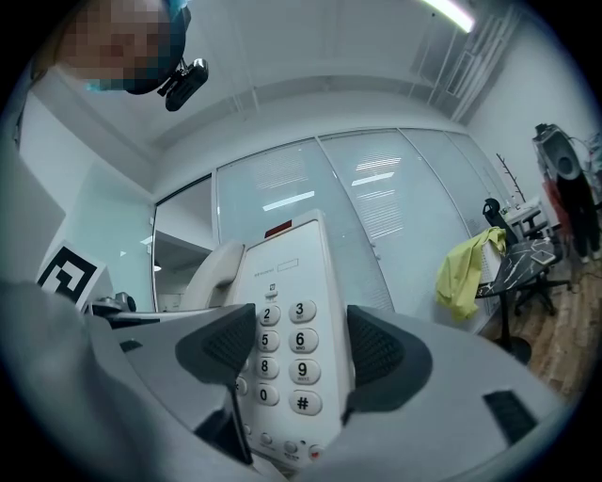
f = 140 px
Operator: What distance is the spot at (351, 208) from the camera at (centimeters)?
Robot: roughly 103.0 cm
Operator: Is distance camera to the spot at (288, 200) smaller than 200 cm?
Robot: yep
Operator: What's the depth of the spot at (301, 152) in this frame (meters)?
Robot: roughly 1.239 m
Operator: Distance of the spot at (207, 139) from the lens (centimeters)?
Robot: roughly 145.8 cm
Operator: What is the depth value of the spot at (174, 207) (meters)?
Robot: roughly 1.331 m
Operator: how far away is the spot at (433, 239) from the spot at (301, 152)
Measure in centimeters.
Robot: roughly 139.4 cm
